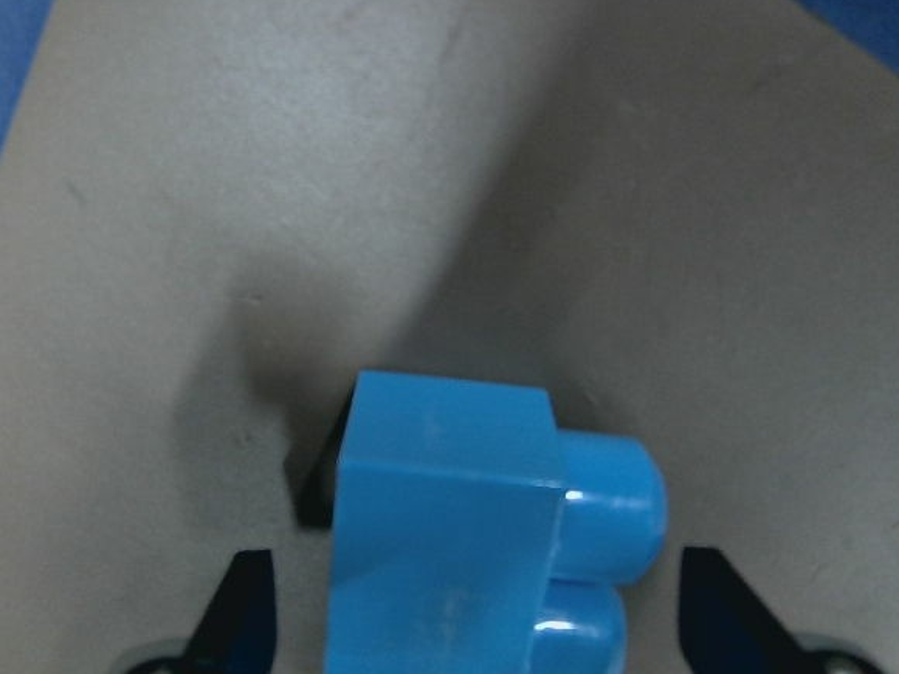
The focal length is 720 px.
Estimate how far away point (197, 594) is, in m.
0.170
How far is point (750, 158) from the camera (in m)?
0.124
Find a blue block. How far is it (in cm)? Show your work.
Pixel: (485, 518)
Endpoints: (335, 521), (660, 539)
Size in the image = √((660 - 335)² + (539 - 521)²) = 325 px
Physical size ≈ 5.8 cm
Distance = focal length · physical size / size in the image = 720 · 5.8 / 325 = 12.8 cm
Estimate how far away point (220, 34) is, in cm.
11.9
